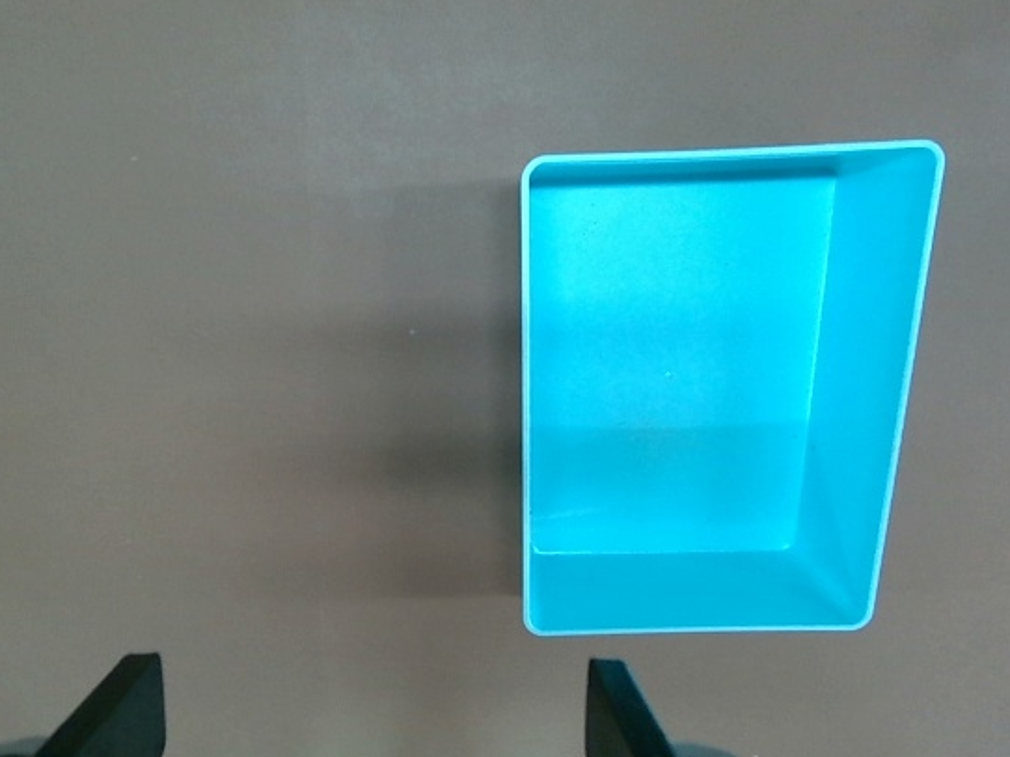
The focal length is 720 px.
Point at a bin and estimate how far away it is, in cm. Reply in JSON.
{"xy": [714, 394], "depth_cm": 55.4}
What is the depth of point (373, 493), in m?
0.59
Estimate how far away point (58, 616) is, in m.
0.64
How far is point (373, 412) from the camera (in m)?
0.57
